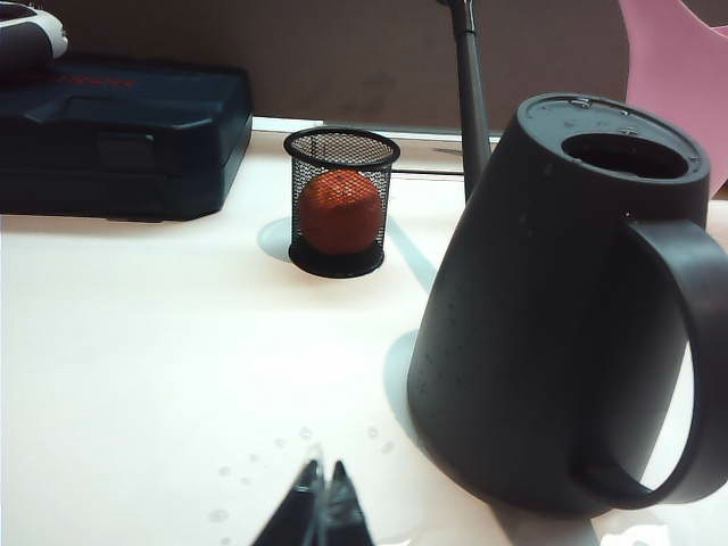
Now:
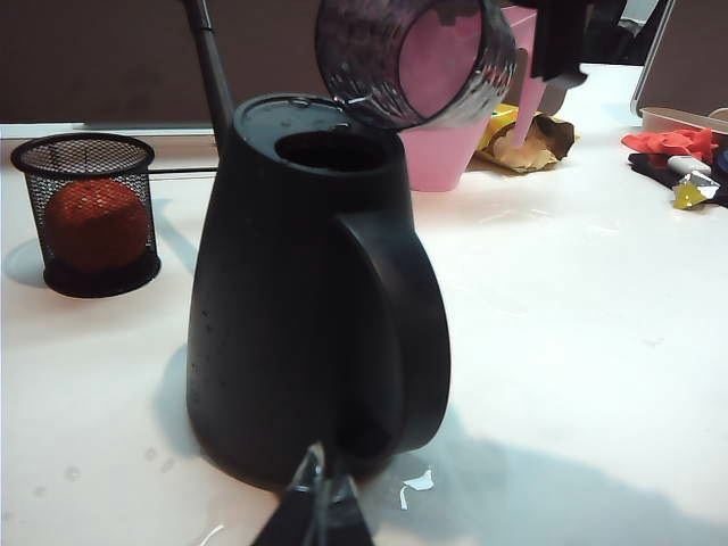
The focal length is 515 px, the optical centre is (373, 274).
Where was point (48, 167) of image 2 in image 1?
[309, 156]
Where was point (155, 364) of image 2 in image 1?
[377, 348]
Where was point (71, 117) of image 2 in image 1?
[312, 115]
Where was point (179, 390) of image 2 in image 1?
[398, 378]
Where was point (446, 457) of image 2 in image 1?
[686, 521]
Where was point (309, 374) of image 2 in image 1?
[558, 391]
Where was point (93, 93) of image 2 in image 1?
[338, 96]
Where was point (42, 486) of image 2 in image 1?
[280, 438]
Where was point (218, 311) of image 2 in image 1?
[467, 307]
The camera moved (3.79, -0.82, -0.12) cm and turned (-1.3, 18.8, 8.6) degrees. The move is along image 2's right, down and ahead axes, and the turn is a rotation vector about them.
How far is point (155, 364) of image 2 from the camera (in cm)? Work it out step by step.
In image 1: (377, 348)
Lens distortion: small
Without the rotation = (377, 348) rotated by (1.3, -18.8, -8.6) degrees = (214, 351)
Disparity in x = 214 - 155 = 59 px
Pixels from centre = 214 - 373 = -159 px
Depth = (focal length * move right - pixels from centre * move ahead) / disparity = (515 * 3.79 - (-159) * (-0.12)) / 59 = (1951.85 - 19.08) / 59 = 1932.77 / 59 = 32.8 cm
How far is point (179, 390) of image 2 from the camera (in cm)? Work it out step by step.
In image 1: (398, 378)
Lens distortion: small
Without the rotation = (398, 378) rotated by (1.3, -18.8, -8.6) degrees = (241, 377)
Disparity in x = 241 - 179 = 62 px
Pixels from centre = 241 - 373 = -132 px
Depth = (focal length * move right - pixels from centre * move ahead) / disparity = (515 * 3.79 - (-132) * (-0.12)) / 62 = (1951.85 - 15.84) / 62 = 1936.01 / 62 = 31.2 cm
